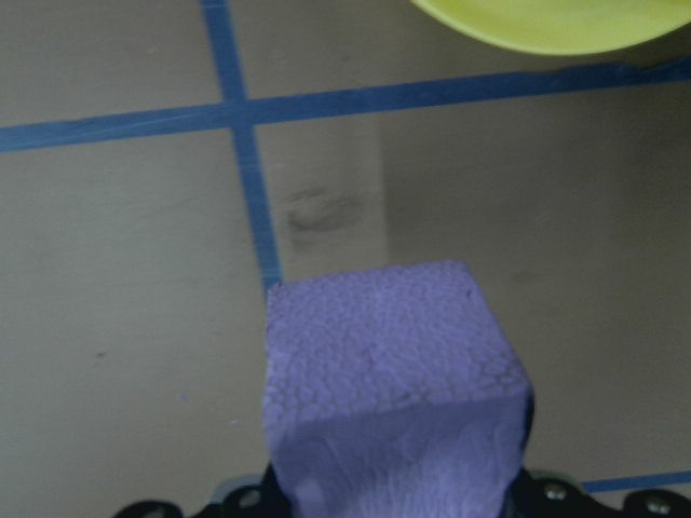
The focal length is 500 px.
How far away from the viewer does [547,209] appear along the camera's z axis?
8.82 inches

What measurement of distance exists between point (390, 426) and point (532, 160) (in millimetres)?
153

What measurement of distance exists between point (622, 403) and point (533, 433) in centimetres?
5.1

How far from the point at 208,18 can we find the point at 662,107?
0.185m

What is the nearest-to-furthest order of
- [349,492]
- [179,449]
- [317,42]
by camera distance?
[349,492]
[317,42]
[179,449]

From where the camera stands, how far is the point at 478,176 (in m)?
0.216

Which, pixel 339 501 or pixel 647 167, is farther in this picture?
pixel 647 167

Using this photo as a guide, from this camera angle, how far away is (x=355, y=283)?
13.8cm

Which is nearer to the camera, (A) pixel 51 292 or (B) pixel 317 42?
(B) pixel 317 42

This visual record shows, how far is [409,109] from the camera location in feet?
0.667

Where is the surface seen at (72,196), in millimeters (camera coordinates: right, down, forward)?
(-119, -26, 214)

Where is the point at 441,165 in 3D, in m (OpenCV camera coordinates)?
(0.039, -0.040, 0.213)

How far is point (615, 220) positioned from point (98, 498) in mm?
319

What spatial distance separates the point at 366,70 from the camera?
0.643 ft

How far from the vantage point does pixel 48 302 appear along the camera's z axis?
236mm

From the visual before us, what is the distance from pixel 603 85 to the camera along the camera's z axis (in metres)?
0.201

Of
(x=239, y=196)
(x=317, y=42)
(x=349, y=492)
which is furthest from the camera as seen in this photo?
(x=239, y=196)

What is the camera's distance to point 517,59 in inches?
7.73

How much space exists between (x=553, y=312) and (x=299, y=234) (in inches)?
5.16

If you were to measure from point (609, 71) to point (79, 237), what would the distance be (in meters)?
0.235

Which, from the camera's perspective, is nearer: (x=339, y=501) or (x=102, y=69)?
(x=339, y=501)

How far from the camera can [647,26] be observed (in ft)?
0.577

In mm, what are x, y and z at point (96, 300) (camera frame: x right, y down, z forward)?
(-120, 20, 236)
